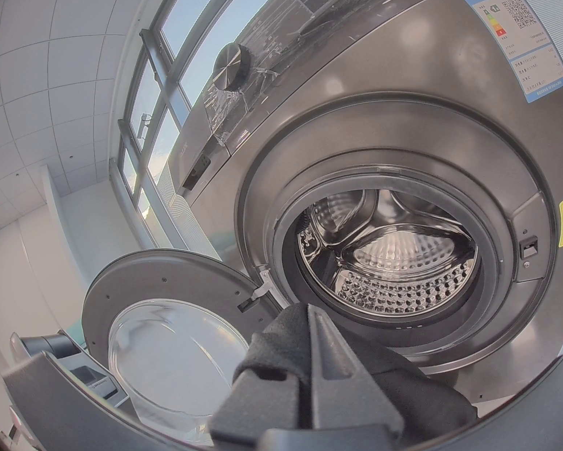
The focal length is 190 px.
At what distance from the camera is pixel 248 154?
23.7 centimetres

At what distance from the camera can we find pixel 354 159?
17.5cm

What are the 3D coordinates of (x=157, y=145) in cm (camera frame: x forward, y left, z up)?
(195.1, 151.5, 91.6)

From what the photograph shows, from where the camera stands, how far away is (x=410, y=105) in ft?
0.38

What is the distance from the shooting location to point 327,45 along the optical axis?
0.12 metres

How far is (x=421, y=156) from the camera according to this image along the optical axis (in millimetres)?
136

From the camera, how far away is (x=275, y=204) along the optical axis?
26.5 cm

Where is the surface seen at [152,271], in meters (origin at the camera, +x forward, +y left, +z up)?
(0.298, 0.227, -0.084)

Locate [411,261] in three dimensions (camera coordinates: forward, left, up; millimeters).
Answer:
(462, -363, -109)

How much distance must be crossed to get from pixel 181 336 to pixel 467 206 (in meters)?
0.44

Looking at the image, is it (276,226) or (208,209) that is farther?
(208,209)

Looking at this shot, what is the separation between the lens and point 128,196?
10.902 ft

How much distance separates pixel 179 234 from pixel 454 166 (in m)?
2.93

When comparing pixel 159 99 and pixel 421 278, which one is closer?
pixel 421 278

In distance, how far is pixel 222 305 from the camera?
0.33 meters

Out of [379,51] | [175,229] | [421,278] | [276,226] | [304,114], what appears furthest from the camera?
[175,229]

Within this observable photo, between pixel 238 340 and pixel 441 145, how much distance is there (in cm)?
42.1

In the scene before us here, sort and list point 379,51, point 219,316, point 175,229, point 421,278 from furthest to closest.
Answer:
point 175,229
point 421,278
point 219,316
point 379,51

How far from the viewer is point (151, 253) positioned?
0.31 m

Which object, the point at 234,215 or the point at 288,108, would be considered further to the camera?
the point at 234,215

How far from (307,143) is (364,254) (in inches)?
18.29

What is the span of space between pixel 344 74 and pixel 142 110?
281.6 cm

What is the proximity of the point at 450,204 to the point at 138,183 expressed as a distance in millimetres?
3684
